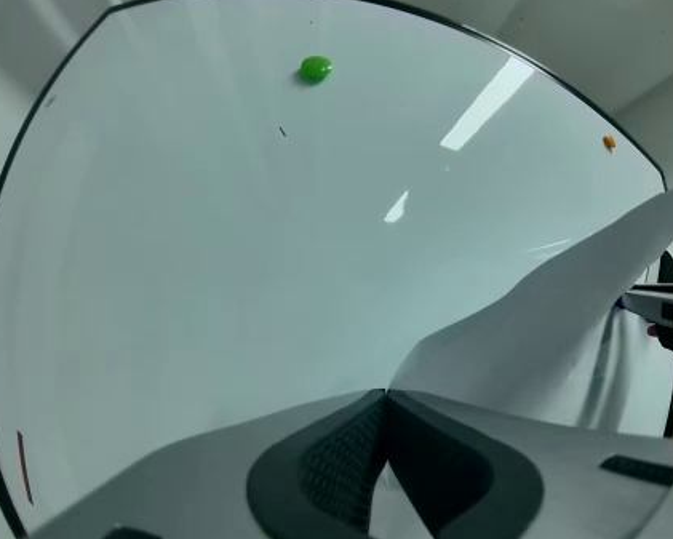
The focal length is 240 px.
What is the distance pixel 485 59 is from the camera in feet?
0.70

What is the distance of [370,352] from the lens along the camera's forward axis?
163mm

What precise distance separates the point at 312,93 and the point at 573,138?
1.110 ft

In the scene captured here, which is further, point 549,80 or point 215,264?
point 549,80

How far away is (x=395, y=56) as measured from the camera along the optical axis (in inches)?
8.01

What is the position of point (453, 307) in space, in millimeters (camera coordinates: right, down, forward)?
(89, 30, 169)

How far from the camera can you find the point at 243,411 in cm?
15.5

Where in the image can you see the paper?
[547, 327]

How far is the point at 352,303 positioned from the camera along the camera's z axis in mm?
168

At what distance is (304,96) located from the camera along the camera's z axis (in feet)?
0.63

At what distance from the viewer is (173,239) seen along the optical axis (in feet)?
0.56

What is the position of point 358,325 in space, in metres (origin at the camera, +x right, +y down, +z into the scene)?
(0.015, 0.039, 0.166)

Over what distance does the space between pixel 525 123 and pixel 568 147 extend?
0.260 feet

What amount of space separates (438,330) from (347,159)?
15.2 cm

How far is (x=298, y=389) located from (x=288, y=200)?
134 mm

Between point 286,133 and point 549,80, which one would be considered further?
point 549,80

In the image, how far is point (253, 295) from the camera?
0.17 m
